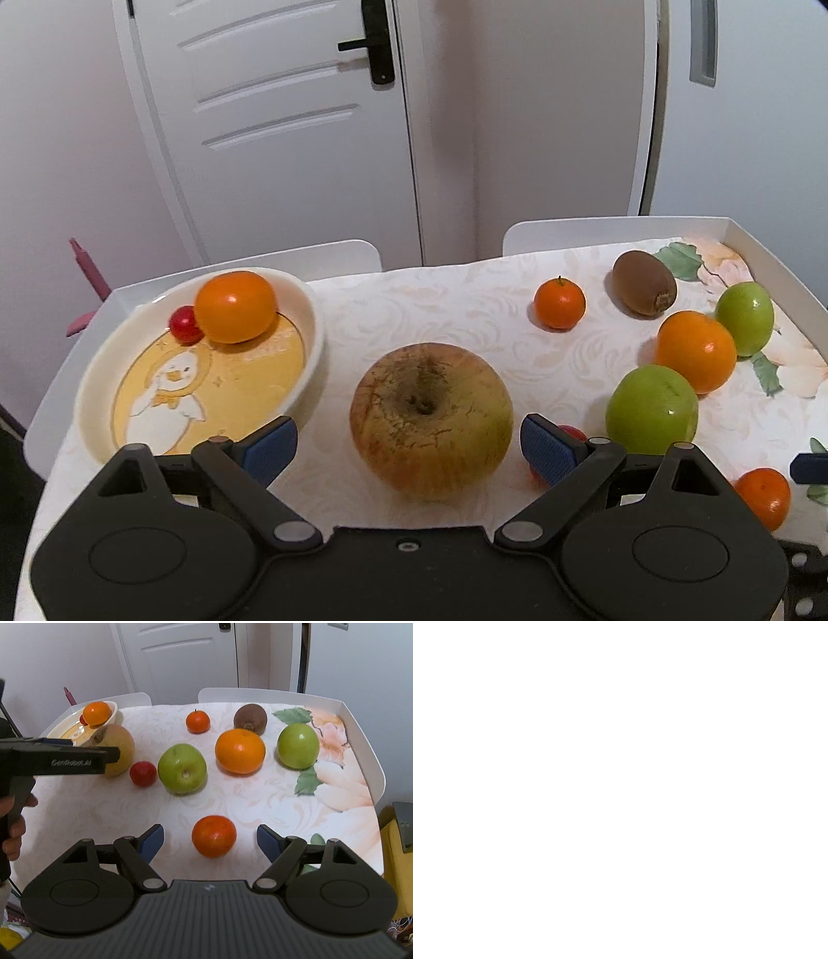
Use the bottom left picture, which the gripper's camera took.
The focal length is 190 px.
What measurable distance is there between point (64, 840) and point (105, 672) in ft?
4.010

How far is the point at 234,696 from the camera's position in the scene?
1.039ft

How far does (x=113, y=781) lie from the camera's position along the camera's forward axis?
24.2 centimetres

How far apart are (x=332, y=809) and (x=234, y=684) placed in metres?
1.133

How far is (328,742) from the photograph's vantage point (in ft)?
0.817

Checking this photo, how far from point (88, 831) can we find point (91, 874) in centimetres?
17.4

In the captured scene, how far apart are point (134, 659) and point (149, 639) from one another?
0.645 feet

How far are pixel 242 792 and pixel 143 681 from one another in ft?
4.384

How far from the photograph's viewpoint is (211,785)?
219mm

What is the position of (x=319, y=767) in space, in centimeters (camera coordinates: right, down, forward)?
(14.3, -2.0, 21.8)

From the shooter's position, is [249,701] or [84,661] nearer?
[249,701]

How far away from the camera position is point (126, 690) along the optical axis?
4.024ft

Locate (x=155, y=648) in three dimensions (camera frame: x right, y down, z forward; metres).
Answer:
(-0.347, -0.866, 0.986)

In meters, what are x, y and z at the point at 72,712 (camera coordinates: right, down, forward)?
(-0.376, -0.194, 0.407)

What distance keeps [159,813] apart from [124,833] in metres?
0.046

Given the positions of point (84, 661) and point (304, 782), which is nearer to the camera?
point (304, 782)

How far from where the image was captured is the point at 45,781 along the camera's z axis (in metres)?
0.267

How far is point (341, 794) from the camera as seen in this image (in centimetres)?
18.7

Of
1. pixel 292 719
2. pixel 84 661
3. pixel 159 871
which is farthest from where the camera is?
pixel 84 661

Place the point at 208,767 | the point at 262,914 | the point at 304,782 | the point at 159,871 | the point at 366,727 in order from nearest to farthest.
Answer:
the point at 262,914, the point at 159,871, the point at 304,782, the point at 208,767, the point at 366,727

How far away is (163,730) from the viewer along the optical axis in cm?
30.7

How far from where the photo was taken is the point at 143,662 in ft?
3.525

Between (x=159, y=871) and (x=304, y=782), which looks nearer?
(x=159, y=871)
